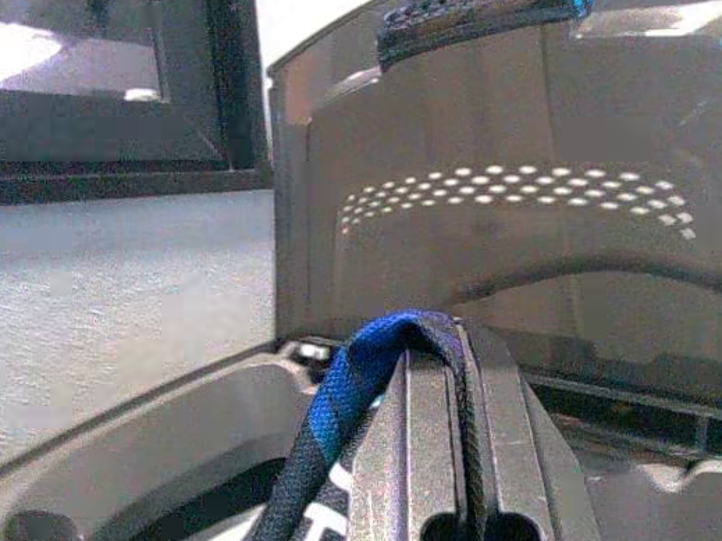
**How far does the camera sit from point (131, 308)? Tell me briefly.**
From the lens, point (131, 308) is about 56.8 centimeters away.

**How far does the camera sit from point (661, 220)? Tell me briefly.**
From the lens, point (661, 220) is about 30.7 centimeters away.

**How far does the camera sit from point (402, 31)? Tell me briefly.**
From the lens, point (402, 31) is about 38.9 centimeters away.

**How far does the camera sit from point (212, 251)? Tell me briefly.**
From the lens, point (212, 251) is about 63.3 centimeters away.

